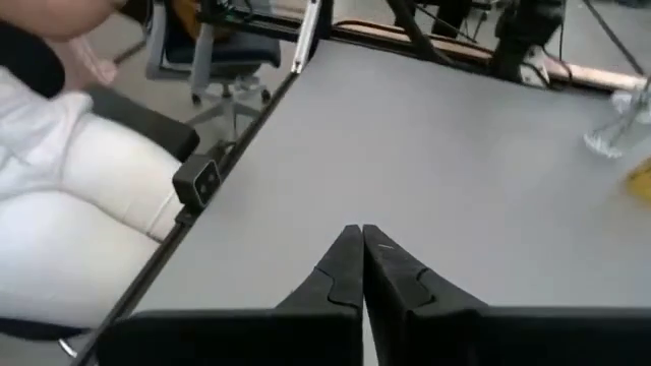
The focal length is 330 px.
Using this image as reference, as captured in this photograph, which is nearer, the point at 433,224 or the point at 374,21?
the point at 433,224

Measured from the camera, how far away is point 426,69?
0.653 meters

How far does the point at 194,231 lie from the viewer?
37.4cm

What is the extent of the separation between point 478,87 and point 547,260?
0.363m

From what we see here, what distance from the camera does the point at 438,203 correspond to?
430mm

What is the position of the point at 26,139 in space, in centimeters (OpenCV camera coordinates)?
(-47.1, -7.0, 50.8)

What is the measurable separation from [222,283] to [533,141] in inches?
20.01

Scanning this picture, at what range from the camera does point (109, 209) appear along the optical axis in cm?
54.7

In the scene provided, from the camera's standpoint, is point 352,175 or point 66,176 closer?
point 352,175

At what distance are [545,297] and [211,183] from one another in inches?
15.54

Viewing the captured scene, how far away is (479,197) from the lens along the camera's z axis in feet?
1.455

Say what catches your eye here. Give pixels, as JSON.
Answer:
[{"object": "chair", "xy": [218, 41]}]

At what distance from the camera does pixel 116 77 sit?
1.914 meters

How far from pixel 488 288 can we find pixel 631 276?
180 mm

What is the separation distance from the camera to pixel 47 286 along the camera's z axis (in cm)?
43.2

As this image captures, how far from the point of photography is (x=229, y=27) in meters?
0.696

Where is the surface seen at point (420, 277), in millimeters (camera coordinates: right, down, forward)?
(19, 20, 70)

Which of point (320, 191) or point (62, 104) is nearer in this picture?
point (320, 191)
